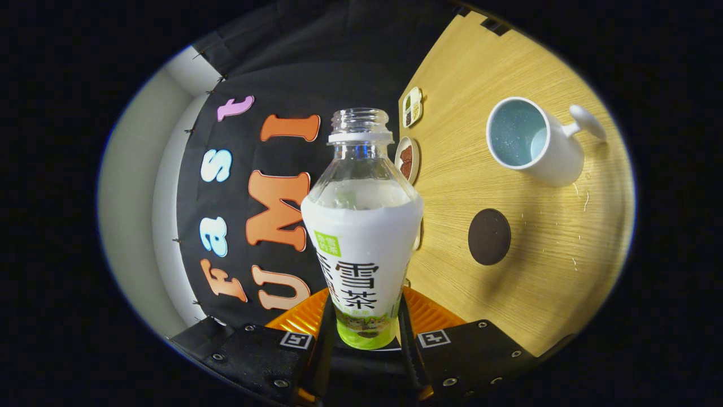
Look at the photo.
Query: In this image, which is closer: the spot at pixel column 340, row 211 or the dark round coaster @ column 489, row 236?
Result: The spot at pixel column 340, row 211
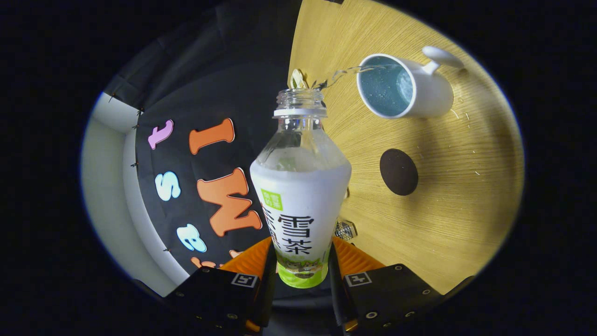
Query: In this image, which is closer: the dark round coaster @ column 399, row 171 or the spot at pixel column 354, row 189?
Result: The dark round coaster @ column 399, row 171
